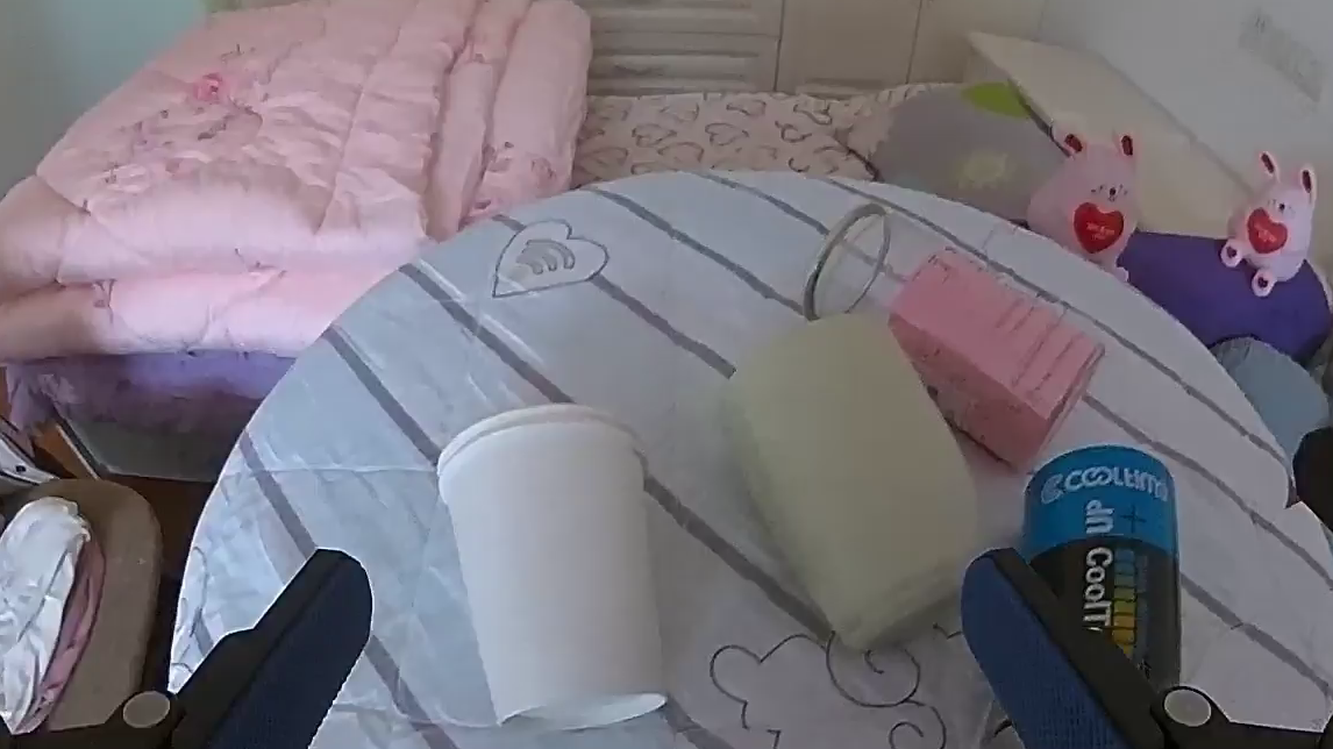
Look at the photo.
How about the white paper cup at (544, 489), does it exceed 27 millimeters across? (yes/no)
yes
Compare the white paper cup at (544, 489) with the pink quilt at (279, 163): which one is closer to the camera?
I'd say the white paper cup.
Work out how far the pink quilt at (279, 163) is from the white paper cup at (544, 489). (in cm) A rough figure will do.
roughly 79 centimeters
